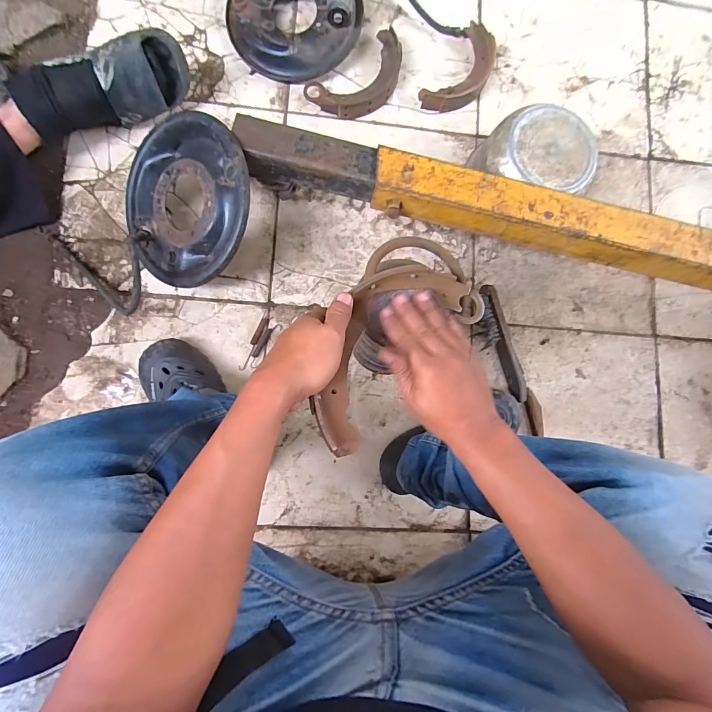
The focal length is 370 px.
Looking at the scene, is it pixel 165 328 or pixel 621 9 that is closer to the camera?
pixel 165 328

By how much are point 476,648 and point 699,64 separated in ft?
4.09

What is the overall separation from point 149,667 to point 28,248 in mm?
755

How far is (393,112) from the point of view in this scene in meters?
0.76

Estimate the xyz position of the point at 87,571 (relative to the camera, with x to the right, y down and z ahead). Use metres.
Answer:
(-0.170, 0.137, 0.233)

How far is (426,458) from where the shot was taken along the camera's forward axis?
0.57m

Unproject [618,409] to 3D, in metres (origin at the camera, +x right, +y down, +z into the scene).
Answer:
(0.534, 0.109, 0.747)

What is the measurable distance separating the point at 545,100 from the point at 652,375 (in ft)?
2.08

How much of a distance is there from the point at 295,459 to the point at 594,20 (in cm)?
115.6

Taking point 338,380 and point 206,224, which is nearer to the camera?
point 338,380

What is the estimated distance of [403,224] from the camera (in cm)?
74.4

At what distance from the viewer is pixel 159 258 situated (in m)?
0.64

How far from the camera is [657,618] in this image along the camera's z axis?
240 mm

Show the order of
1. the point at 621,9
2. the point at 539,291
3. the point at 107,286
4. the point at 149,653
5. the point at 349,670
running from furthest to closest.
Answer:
the point at 621,9
the point at 539,291
the point at 107,286
the point at 349,670
the point at 149,653

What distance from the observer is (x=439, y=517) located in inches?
27.01

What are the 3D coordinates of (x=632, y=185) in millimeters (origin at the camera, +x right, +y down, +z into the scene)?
(607, -374, 808)

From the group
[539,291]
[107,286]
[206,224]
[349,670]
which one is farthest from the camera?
[539,291]

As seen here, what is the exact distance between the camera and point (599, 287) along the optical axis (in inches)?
30.48

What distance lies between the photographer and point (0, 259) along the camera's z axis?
0.66 metres

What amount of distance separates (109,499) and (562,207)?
2.292 feet

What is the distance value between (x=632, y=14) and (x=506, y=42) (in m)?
0.32

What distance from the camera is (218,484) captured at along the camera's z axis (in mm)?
251

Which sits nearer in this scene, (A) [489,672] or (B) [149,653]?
(B) [149,653]
